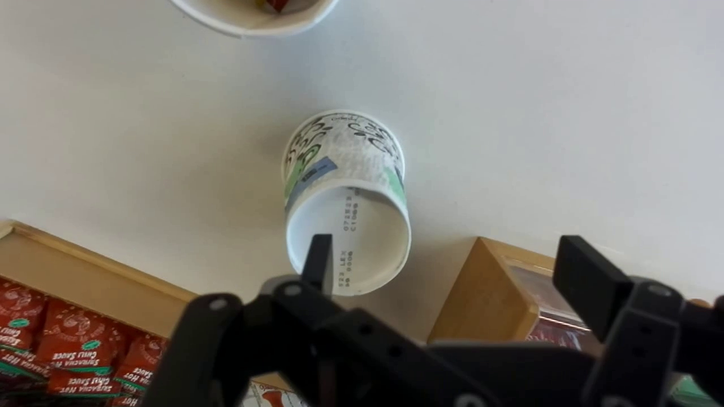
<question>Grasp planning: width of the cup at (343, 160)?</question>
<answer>6.0cm.</answer>
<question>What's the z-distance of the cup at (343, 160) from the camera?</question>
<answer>21.3cm.</answer>
